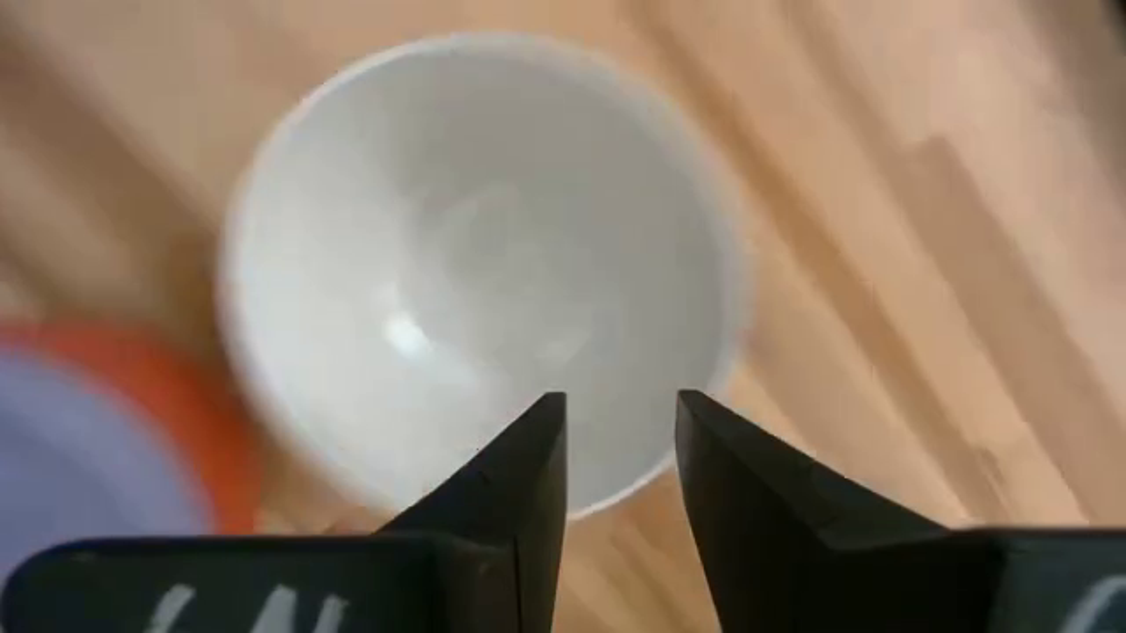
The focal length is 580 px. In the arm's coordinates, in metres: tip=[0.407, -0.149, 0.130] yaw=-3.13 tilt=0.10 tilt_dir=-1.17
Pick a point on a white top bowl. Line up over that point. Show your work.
White top bowl: at (479, 248)
Going straight down, the gripper lands at: (613, 276)
Gap right in the picture ≈ -0.056 m
Gap up in the picture ≈ 0.011 m
Picture right, in the arm's axes = (cos(yaw), sin(yaw)) = (cos(-3.13), sin(-3.13)) = (-1.000, -0.012)
Picture up, in the arm's axes = (-sin(yaw), cos(yaw)) = (0.012, -1.000)
Move = gap right × picture right + gap up × picture up = -0.056 × (-1.000, -0.012) + 0.011 × (0.012, -1.000) = (0.056, -0.010) m
Target = tip + move = (0.407, -0.149) + (0.056, -0.010) = (0.463, -0.159) m
Distance to move = √(0.056² + (-0.010)²) = 0.057 m
Lined up before the move (within 0.02 m)? 0.057 ≥ 0.02, so no
